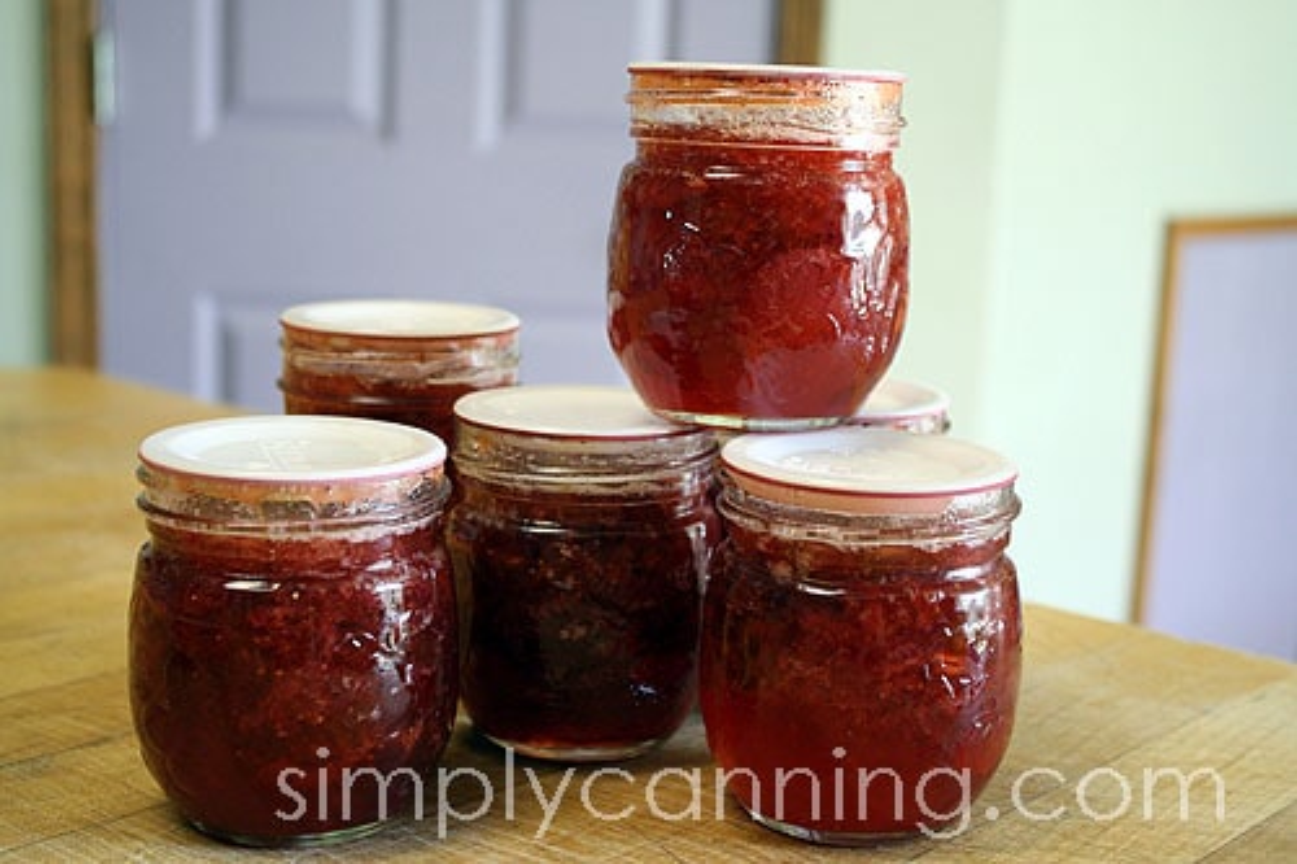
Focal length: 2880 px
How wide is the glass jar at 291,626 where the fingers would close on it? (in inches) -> Maybe 2.8 inches.
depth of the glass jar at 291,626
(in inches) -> Looks like 24.8 inches.
